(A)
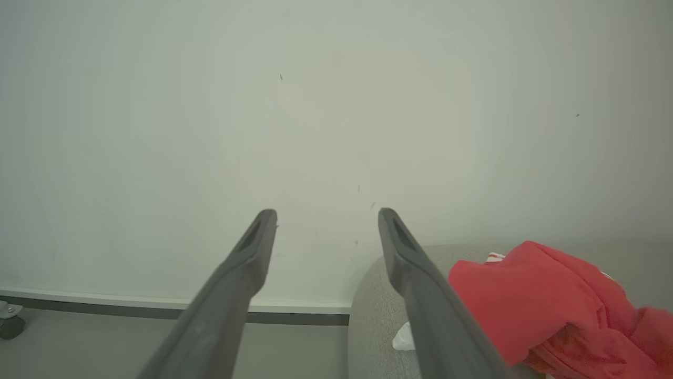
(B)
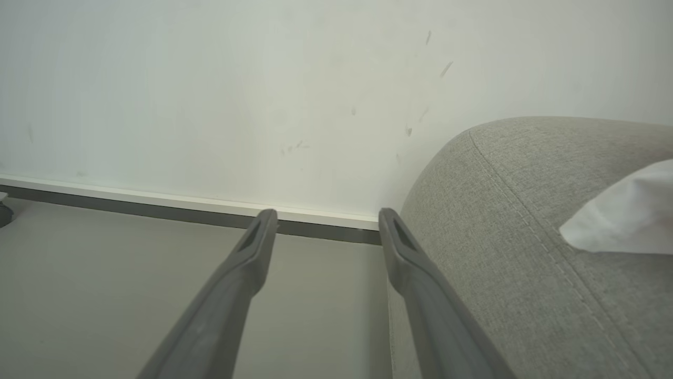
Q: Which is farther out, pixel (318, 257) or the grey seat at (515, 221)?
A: pixel (318, 257)
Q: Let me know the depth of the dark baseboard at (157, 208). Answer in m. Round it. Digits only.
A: 0.56
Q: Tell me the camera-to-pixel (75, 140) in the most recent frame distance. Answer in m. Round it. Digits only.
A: 0.48
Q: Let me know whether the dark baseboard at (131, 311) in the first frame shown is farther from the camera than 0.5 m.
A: yes
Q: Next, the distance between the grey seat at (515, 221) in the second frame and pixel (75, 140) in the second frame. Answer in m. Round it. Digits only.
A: 0.72
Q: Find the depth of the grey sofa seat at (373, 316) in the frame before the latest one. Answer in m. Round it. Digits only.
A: 0.35
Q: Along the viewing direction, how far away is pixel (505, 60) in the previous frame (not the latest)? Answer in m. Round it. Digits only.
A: 0.42
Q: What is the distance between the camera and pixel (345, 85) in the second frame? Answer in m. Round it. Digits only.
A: 0.37
